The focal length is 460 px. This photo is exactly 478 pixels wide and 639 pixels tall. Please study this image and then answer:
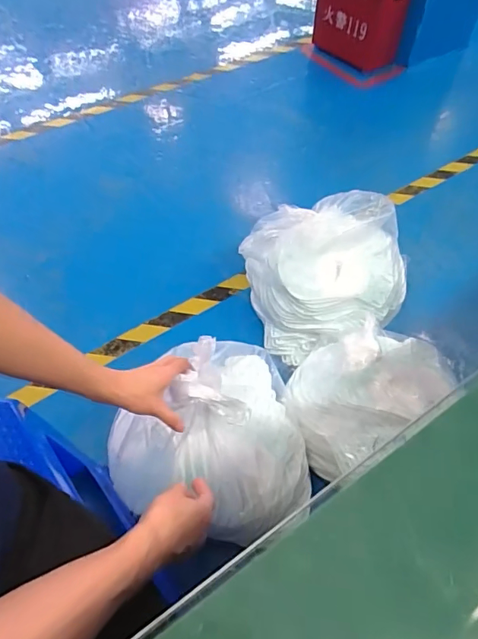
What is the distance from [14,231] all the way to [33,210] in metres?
0.100

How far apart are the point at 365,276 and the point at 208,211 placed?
67.7cm

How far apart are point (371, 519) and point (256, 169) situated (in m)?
1.141

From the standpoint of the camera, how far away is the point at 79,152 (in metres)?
1.580

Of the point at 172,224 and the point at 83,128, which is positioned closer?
the point at 172,224

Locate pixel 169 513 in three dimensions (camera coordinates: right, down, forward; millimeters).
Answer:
(-61, 172, 410)

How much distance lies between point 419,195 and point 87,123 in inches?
46.29

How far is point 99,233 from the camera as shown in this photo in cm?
141.1

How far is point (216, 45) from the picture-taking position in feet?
6.802

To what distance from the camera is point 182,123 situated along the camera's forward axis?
1.706 meters

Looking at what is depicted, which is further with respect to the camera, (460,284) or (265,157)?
(265,157)

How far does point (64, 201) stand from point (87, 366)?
3.698 ft

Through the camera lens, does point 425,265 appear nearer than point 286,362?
No

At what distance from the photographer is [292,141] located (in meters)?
1.649

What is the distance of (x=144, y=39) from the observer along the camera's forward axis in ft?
7.077

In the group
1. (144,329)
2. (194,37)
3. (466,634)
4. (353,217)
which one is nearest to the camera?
(466,634)

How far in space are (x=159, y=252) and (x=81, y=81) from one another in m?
1.150

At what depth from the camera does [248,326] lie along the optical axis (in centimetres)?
119.8

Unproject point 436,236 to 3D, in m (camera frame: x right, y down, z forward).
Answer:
(0.599, -0.252, 1.399)

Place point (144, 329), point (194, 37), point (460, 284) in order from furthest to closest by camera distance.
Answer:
point (194, 37) > point (460, 284) > point (144, 329)

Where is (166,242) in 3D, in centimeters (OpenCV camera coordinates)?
(-22.0, -23.3, 138.7)

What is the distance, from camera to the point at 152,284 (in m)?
1.354

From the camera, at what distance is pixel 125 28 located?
7.546 feet
